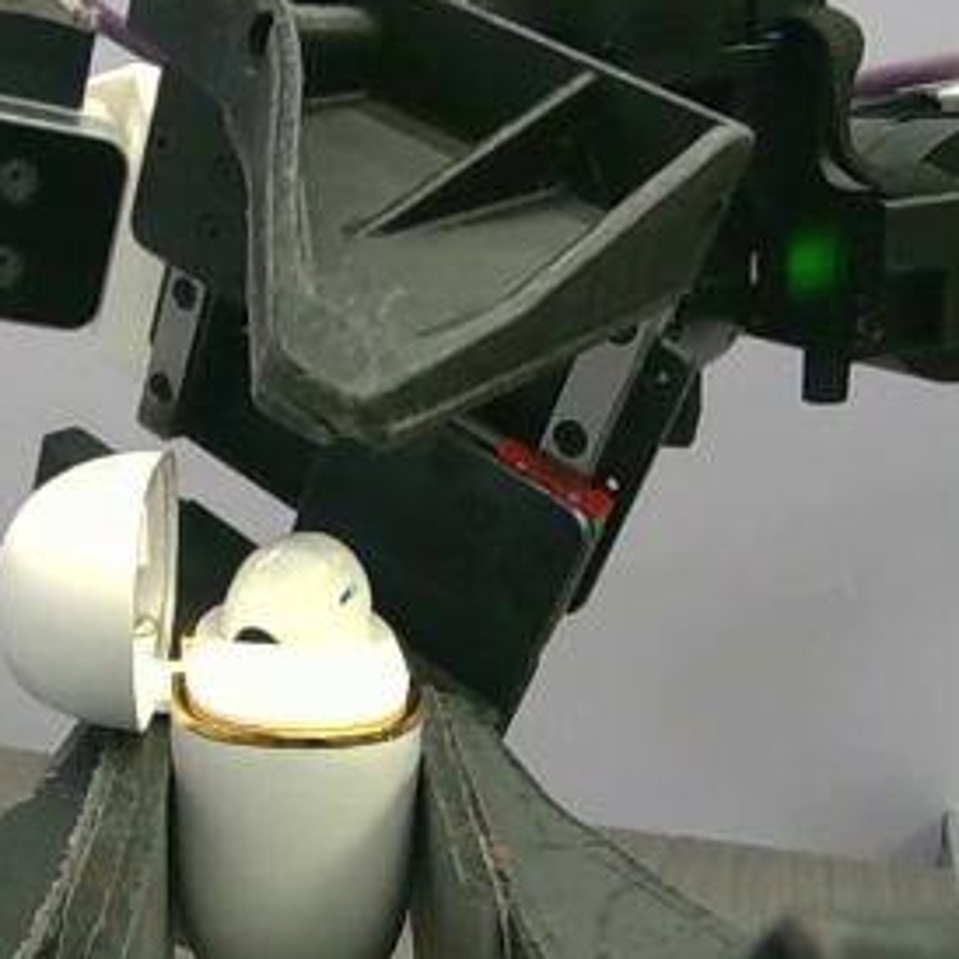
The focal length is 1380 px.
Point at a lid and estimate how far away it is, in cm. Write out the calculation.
Location: (89, 554)
Edges: (85, 463), (85, 719)
Apparent span = 719 - 463 = 256 px
Physical span: about 2.2 cm
Distance = focal length * physical span / apparent span = 1380 * 2.2 / 256 = 11.9 cm
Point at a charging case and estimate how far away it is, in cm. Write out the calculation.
Location: (292, 719)
Edges: (85, 462), (395, 945)
Apparent span = sqrt((395 - 85)^2 + (945 - 462)^2) = 574 px
Physical span: about 5.0 cm
Distance = focal length * physical span / apparent span = 1380 * 5.0 / 574 = 12.0 cm
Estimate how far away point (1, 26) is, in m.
0.253
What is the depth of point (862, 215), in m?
0.272
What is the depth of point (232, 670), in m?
0.118
